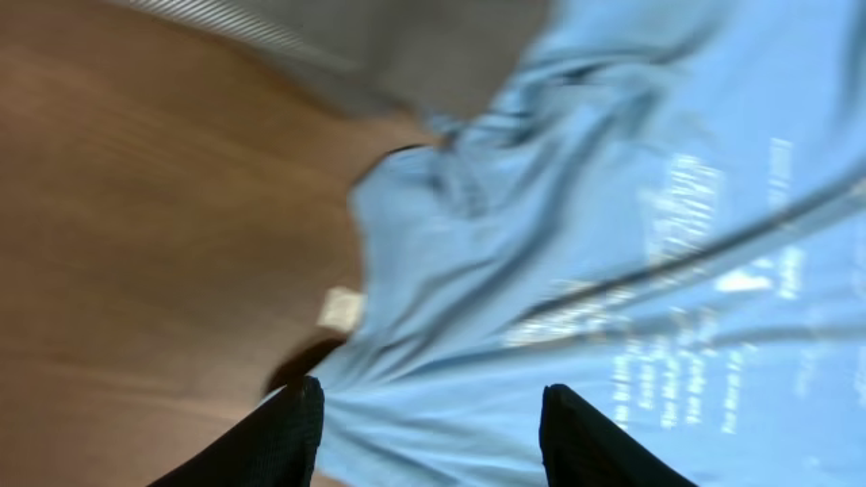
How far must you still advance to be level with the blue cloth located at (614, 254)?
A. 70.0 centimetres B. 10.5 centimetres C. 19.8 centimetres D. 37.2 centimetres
C.

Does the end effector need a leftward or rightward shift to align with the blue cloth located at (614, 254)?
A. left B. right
B.

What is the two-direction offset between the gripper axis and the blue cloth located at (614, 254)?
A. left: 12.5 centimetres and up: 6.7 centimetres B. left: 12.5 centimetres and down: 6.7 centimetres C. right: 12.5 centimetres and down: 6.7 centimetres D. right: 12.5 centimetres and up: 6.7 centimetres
C.

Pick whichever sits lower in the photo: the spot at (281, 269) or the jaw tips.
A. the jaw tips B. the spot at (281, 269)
A.

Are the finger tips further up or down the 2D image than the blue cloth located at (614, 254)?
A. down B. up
A.

